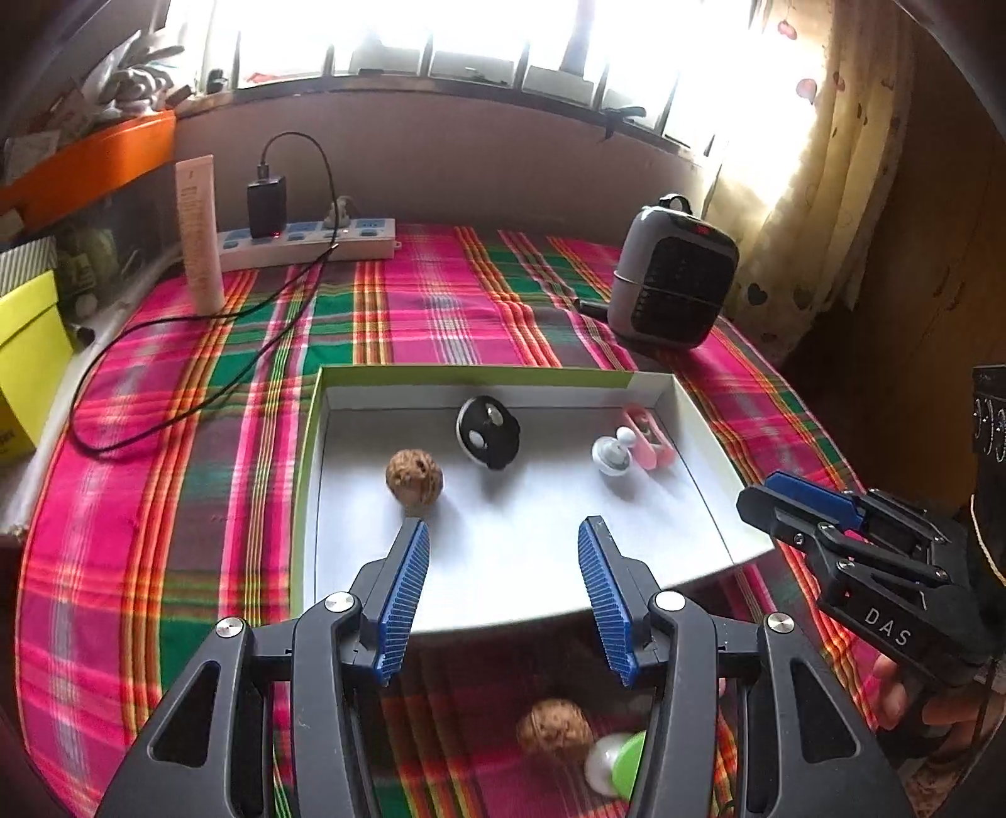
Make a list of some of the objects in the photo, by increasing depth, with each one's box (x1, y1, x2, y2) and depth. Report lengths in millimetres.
white shallow box: [291, 366, 773, 632]; 187 mm
small white round object: [591, 436, 631, 476]; 223 mm
gray portable fan heater: [575, 194, 739, 349]; 297 mm
black charger adapter: [246, 163, 287, 238]; 306 mm
white power strip: [218, 218, 396, 272]; 360 mm

